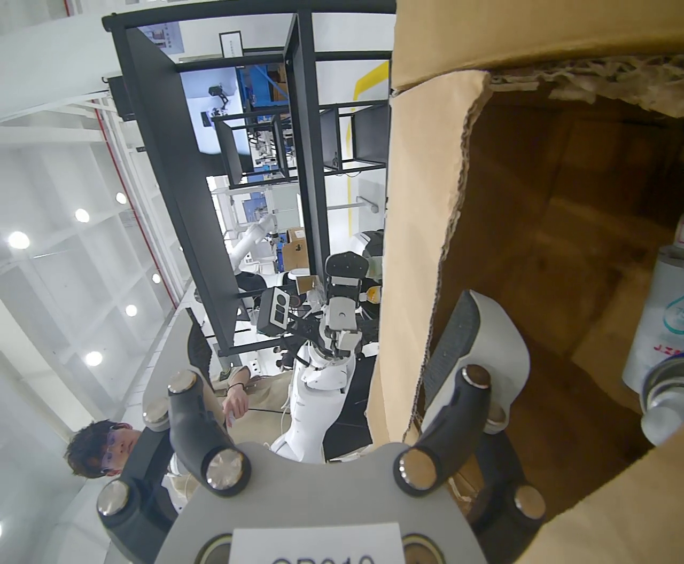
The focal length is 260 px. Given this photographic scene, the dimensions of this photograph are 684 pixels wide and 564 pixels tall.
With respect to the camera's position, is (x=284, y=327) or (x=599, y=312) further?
(x=284, y=327)

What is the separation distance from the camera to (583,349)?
210 millimetres

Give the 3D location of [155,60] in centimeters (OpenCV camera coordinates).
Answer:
(-37.9, -47.1, 50.3)

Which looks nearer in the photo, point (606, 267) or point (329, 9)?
point (606, 267)

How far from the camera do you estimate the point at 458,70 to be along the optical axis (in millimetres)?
98

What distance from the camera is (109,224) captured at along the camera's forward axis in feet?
12.864

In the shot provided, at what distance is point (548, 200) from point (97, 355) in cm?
484.2

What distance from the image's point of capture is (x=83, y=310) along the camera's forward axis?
332.7cm

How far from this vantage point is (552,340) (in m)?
0.233

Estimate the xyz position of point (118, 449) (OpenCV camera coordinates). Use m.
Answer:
(-0.688, 0.534, 0.786)

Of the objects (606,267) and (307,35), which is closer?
(606,267)

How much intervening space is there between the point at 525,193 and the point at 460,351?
206 millimetres

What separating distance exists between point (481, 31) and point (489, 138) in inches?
4.85

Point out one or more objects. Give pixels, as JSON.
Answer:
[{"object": "white container", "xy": [661, 320]}]

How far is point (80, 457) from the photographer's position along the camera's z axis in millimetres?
724

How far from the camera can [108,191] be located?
3.961 metres

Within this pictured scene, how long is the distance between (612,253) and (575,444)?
146 millimetres

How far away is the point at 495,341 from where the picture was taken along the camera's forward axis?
0.255 ft
